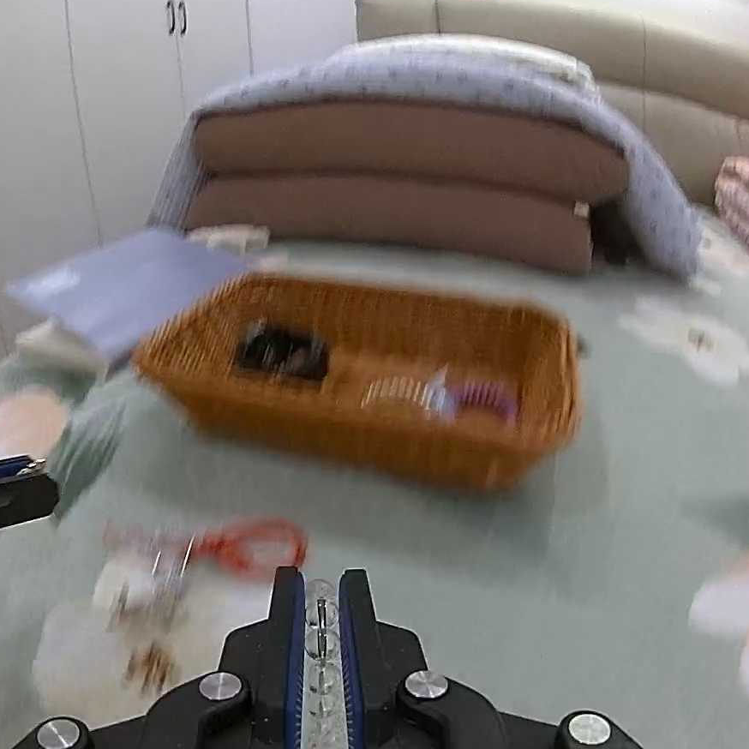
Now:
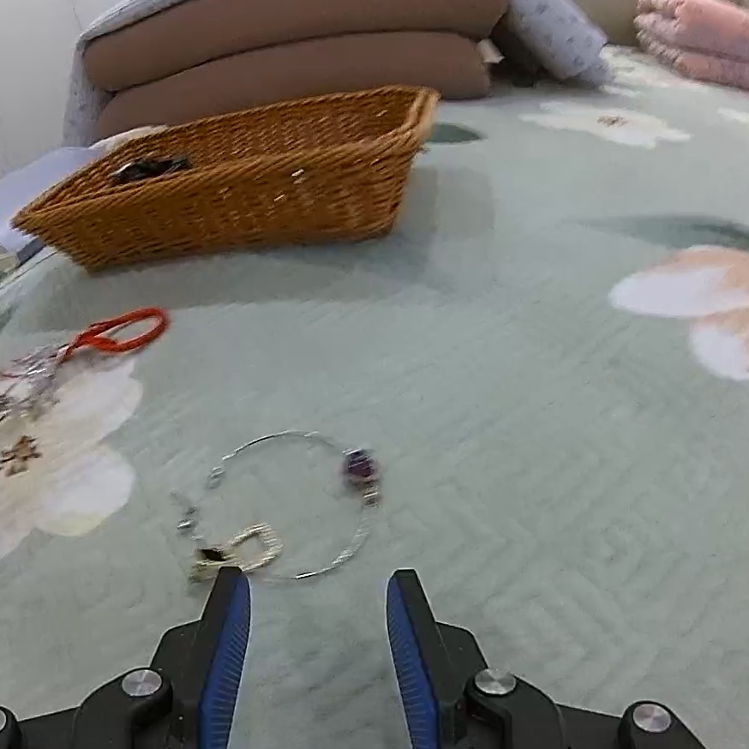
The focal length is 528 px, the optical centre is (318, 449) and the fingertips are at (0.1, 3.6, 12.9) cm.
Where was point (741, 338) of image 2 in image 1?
out of view
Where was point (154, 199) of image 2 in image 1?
[301, 412]
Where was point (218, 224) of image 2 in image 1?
[358, 444]
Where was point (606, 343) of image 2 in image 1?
[682, 662]
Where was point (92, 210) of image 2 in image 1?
[234, 398]
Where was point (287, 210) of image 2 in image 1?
[433, 459]
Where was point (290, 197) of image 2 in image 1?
[443, 454]
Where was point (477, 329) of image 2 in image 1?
[588, 637]
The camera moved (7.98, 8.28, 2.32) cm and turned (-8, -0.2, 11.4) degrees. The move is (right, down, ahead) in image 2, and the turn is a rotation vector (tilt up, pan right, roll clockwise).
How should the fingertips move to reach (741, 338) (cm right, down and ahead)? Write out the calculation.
Match in image 1: out of view, so can't triangulate
Estimated depth ≈ 17.4 cm
Right of the camera ≈ 18.8 cm
Down from the camera ≈ -4.9 cm
Offset = (right, down, depth) − fingertips = (18.8, -4.9, 17.4) − (0.1, 3.6, 12.9) = (18.7, -8.5, 4.5) cm
Between the fingers? no
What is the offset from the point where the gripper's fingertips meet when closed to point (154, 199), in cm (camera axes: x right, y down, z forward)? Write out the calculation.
Match in image 1: (301, 412)
Lens distortion: too large to triangulate
Estimated depth ≈ 26.3 cm
Right of the camera ≈ -9.2 cm
Down from the camera ≈ -14.1 cm
Offset = (right, down, depth) − fingertips = (-9.2, -14.1, 26.3) − (0.1, 3.6, 12.9) = (-9.3, -17.7, 13.4) cm
Between the fingers? no
